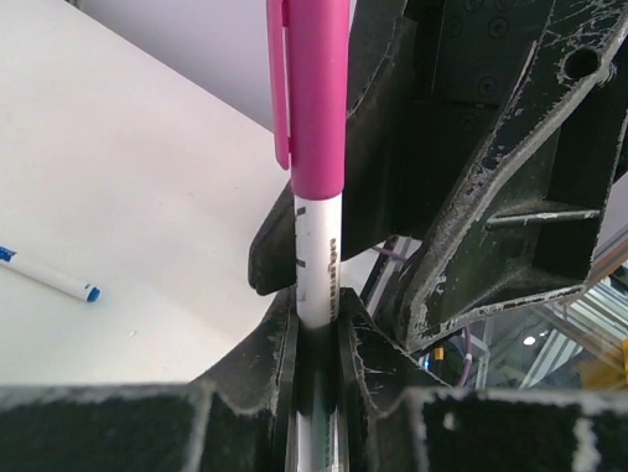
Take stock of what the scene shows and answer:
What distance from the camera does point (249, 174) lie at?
70.0 cm

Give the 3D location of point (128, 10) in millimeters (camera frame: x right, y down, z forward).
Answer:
(-328, -398, 854)

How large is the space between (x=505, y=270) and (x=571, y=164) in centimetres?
3.8

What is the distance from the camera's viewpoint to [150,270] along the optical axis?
509 millimetres

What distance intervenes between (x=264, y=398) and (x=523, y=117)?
0.088m

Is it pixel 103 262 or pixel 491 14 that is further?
pixel 103 262

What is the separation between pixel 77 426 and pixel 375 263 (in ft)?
2.166

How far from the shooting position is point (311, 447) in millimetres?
125

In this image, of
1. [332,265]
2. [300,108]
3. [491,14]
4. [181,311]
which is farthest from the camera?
[181,311]

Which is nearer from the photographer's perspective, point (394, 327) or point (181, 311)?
point (394, 327)

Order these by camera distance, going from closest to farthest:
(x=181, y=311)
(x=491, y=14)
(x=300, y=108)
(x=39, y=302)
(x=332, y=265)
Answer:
(x=300, y=108), (x=332, y=265), (x=491, y=14), (x=39, y=302), (x=181, y=311)

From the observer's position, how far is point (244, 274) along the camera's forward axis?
22.16 inches

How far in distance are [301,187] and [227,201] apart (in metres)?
0.561

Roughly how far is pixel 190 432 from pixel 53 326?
1.468 ft

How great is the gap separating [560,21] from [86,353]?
42.7 cm

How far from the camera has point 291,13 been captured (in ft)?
0.250

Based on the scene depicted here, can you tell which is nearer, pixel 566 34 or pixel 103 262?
pixel 566 34

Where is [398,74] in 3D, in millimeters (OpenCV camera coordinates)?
(26, -49, 148)

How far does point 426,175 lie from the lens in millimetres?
170

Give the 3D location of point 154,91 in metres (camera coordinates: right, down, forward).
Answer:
(-0.246, -0.223, 0.747)

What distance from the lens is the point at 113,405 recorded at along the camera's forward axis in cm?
3.5

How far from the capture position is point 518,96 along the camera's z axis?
11.7 cm

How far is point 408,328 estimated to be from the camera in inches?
3.88
